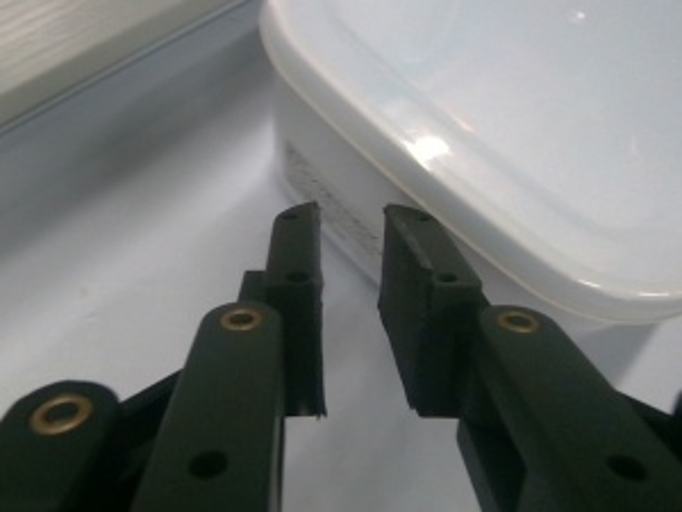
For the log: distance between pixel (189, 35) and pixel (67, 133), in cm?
5.9

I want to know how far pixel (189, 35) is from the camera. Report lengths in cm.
17.9

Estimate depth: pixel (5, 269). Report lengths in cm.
13.3

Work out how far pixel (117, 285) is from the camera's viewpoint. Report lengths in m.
0.136

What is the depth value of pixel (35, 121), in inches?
6.1

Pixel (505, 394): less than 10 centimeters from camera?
yes

